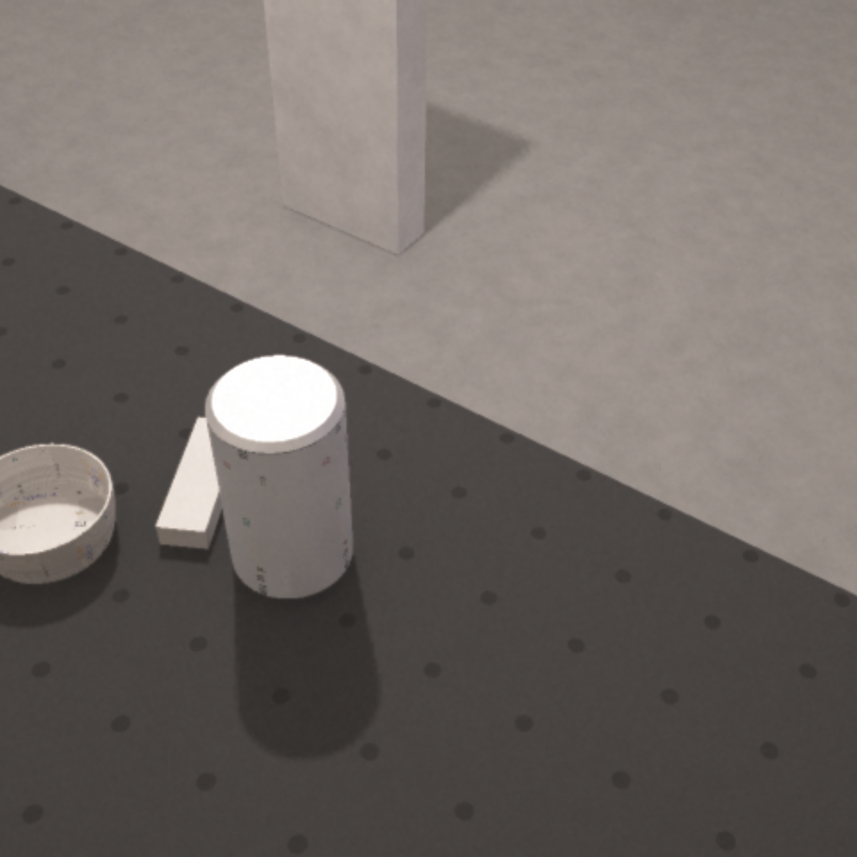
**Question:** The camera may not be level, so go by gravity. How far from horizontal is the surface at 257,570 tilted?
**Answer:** 90 deg

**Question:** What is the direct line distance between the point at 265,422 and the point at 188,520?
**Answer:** 0.123 m

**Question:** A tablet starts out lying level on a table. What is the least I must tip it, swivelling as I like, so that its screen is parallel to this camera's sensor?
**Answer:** 44 deg

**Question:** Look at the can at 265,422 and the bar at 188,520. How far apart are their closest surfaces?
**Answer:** 0.014 m

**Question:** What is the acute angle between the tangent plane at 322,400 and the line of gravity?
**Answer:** 90 deg

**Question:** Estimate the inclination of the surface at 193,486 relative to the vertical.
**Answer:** 90 deg

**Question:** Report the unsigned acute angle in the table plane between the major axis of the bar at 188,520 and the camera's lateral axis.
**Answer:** 83 deg

